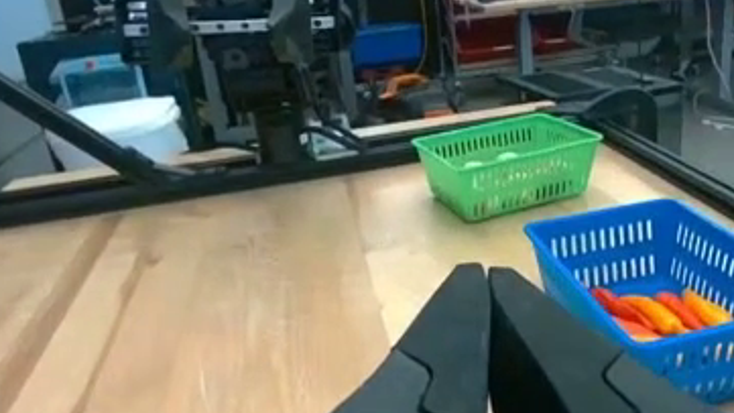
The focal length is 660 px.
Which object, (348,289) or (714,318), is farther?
(348,289)

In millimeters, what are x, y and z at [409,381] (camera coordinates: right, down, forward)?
(4, 18, 68)

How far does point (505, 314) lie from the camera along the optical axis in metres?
0.086

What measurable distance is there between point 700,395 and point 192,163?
2.001 ft

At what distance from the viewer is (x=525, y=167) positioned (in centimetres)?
57.2

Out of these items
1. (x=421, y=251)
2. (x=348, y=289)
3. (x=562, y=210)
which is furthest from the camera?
(x=562, y=210)

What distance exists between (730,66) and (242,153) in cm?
377.3

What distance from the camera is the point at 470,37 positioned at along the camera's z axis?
3.763m

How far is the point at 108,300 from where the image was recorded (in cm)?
54.4

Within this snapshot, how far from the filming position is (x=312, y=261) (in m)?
0.560

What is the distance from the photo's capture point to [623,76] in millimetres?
2327

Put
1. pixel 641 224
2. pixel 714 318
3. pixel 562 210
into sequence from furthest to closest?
pixel 562 210
pixel 641 224
pixel 714 318

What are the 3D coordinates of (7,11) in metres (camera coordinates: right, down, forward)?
(-2.212, -1.212, 4.244)

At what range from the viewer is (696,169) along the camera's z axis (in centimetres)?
60.1

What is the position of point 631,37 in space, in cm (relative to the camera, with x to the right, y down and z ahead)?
(147.8, -94.2, 354.2)

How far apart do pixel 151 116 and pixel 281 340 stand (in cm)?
209.1

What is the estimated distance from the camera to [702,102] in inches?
138.08

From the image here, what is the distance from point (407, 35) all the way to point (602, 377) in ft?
11.887

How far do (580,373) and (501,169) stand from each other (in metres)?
0.507

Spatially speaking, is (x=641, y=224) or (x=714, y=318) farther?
(x=641, y=224)

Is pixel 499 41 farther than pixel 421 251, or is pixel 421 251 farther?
pixel 499 41

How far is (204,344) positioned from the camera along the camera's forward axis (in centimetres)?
46.5

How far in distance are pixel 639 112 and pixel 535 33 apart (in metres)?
2.957
